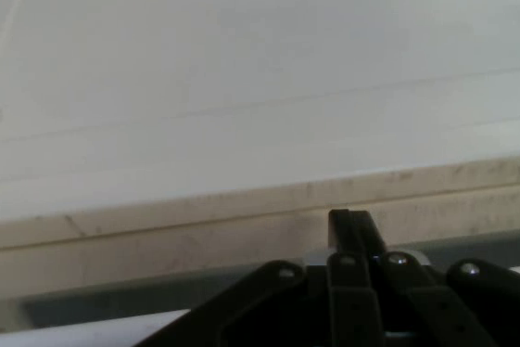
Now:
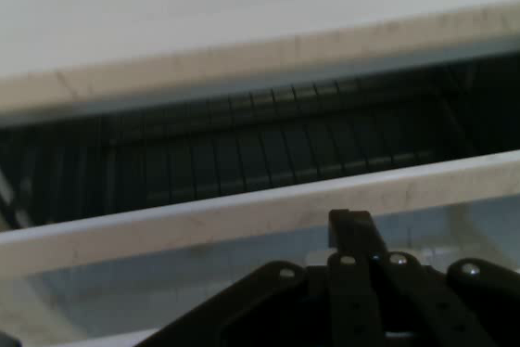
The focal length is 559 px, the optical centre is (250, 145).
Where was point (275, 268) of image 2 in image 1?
on the gripper
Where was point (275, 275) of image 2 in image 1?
on the gripper
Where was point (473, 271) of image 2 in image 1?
on the gripper
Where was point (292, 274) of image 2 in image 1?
on the gripper
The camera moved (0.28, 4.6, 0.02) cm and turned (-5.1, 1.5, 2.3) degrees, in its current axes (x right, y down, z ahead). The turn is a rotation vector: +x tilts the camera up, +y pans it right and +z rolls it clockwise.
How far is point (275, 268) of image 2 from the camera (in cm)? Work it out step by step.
Same point in image 1: it moves with the camera, so can't triangulate
Depth ≈ 13.6 cm
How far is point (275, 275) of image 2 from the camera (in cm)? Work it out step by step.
Same point in image 1: it moves with the camera, so can't triangulate
Depth ≈ 13.2 cm
